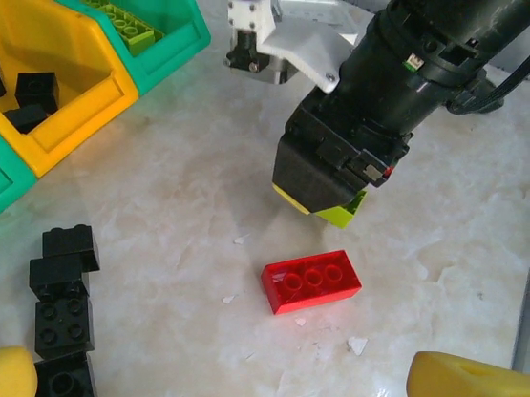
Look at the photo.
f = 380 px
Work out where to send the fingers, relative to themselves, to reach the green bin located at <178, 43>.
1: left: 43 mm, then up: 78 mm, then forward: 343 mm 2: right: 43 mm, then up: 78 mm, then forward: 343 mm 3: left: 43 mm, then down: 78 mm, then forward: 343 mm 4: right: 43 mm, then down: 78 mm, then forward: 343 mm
1: left: 43 mm, then up: 78 mm, then forward: 343 mm

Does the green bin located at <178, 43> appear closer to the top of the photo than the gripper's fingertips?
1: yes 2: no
1: yes

